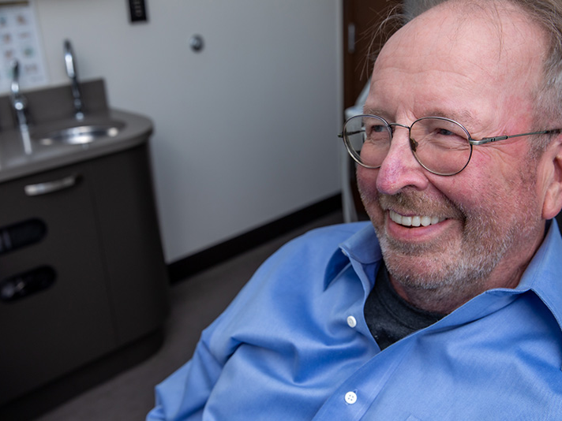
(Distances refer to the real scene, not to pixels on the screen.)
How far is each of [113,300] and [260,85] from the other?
1.48 meters

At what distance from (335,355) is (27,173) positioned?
1231mm

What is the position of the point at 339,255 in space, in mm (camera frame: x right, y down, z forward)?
(123, 95, 1145)

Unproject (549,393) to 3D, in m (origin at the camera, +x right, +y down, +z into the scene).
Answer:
(0.39, 0.27, 0.80)

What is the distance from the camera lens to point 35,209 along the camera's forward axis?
1.81 metres

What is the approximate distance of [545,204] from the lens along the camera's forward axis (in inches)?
36.5

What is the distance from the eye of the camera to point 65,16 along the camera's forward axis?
224 cm

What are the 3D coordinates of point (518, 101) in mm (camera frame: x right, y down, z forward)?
(370, -170, 855)

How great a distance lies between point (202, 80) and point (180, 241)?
2.76ft

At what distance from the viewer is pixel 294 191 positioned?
11.2ft

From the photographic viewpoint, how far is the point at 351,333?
3.35ft

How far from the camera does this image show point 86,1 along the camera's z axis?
7.49 feet

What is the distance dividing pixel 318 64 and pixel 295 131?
0.43m

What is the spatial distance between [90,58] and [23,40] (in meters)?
0.27

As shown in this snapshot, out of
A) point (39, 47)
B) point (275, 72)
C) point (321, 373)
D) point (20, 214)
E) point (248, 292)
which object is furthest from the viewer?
point (275, 72)

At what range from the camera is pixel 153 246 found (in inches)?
87.0

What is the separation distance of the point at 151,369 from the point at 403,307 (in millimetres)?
1553

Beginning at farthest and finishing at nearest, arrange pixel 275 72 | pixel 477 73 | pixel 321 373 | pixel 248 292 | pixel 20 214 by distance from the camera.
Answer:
1. pixel 275 72
2. pixel 20 214
3. pixel 248 292
4. pixel 321 373
5. pixel 477 73

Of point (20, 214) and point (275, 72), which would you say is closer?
point (20, 214)

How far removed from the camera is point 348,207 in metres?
2.22

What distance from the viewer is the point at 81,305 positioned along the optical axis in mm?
2014

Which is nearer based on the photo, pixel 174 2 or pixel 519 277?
pixel 519 277

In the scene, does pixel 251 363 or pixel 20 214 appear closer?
pixel 251 363
